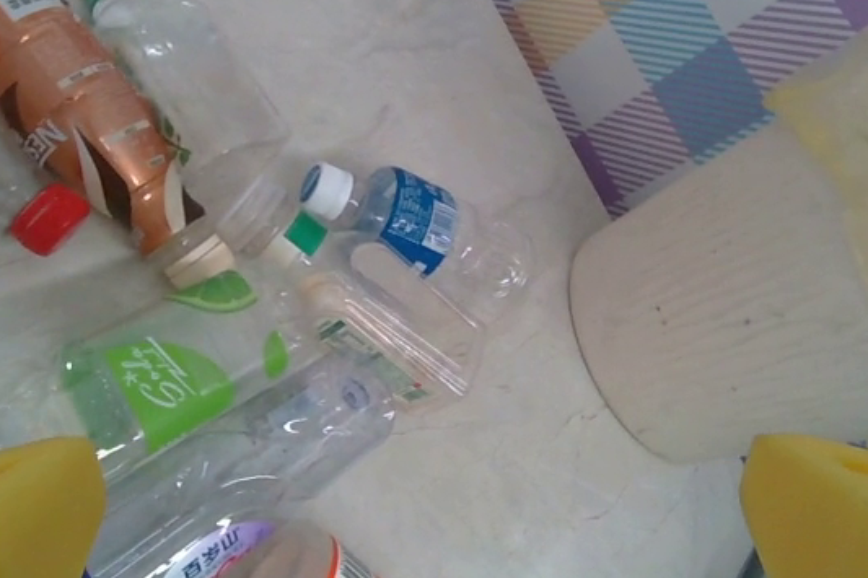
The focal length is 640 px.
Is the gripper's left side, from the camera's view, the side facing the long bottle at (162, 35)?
yes
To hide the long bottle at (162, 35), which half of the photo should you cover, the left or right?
left
